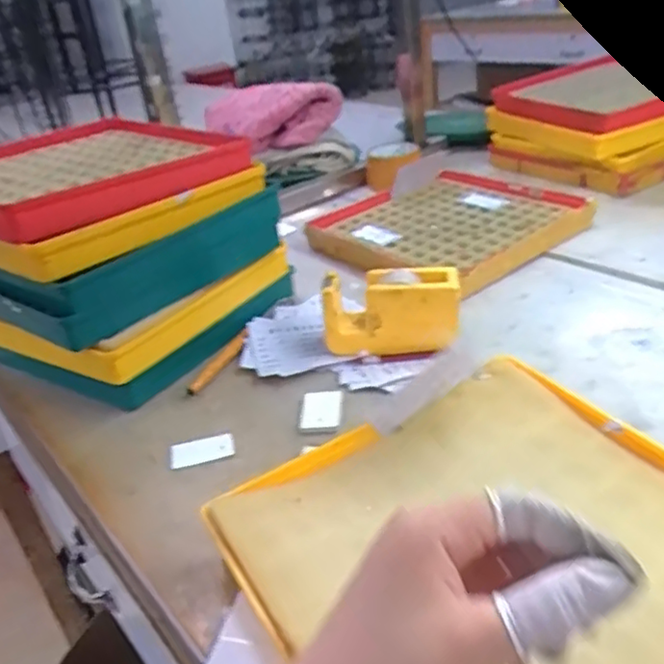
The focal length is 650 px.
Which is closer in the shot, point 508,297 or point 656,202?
point 508,297

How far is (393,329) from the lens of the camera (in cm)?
62.2

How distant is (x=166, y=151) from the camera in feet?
2.495

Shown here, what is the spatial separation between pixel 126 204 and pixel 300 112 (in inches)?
23.66

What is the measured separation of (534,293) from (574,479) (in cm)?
32.9

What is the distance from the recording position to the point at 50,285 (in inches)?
20.99

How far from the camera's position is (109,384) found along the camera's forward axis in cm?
59.3

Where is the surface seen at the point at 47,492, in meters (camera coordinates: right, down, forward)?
(-0.406, 0.229, 0.931)

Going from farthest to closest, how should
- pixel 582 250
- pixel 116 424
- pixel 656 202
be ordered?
1. pixel 656 202
2. pixel 582 250
3. pixel 116 424

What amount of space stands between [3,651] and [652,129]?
69.75 inches

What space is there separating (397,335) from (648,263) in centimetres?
35.1

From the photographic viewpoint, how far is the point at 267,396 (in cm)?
60.8

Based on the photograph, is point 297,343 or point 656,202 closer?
point 297,343

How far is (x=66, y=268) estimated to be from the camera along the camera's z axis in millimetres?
549

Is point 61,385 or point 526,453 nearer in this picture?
point 526,453

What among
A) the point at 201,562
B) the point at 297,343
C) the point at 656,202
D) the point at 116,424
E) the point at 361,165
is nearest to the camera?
the point at 201,562

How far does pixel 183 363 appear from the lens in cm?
63.6

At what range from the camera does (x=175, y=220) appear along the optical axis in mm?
629

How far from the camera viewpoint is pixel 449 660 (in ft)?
0.690

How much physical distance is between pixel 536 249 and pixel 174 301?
17.25 inches

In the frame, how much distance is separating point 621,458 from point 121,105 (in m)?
1.057

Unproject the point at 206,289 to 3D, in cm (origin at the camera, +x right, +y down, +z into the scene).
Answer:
(-12.5, -4.3, 64.7)

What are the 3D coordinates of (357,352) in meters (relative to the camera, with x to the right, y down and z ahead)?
(0.025, 0.020, 0.631)
